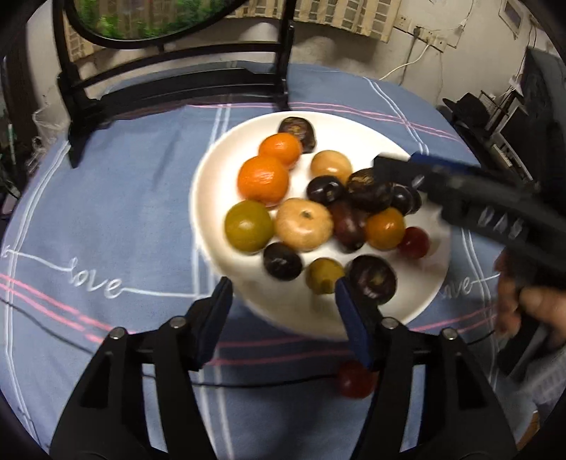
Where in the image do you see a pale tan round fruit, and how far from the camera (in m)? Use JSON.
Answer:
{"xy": [304, 224], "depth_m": 0.160}

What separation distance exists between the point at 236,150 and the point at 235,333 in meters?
0.171

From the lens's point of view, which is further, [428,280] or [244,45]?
[244,45]

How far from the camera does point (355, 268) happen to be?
155 mm

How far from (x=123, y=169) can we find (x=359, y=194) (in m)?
0.261

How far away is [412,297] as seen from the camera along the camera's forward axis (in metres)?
0.151

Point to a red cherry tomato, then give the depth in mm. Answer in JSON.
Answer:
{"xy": [354, 379], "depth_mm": 117}

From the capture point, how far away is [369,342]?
2.64 inches

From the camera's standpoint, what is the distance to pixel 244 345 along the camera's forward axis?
0.465ft

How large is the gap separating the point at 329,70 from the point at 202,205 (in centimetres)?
43.8

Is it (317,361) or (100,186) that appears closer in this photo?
(317,361)

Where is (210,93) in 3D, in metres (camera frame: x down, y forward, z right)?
(-0.196, 0.269, -0.108)

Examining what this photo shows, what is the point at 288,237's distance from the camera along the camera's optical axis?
0.524 ft

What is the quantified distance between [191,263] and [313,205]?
11.1 centimetres

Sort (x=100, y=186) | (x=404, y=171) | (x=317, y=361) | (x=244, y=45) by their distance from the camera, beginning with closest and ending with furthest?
(x=404, y=171)
(x=317, y=361)
(x=100, y=186)
(x=244, y=45)

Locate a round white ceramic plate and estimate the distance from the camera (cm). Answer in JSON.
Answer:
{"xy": [219, 170], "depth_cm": 19.6}

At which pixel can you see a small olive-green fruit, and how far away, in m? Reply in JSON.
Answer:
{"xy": [324, 275], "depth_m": 0.148}

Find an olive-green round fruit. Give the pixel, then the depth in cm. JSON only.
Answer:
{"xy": [248, 225], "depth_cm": 15.1}

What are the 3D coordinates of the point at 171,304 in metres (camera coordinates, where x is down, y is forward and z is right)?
(0.064, 0.149, -0.089)

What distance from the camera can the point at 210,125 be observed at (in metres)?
0.265

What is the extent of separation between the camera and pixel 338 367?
13.8cm

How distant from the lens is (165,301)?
14.9 cm
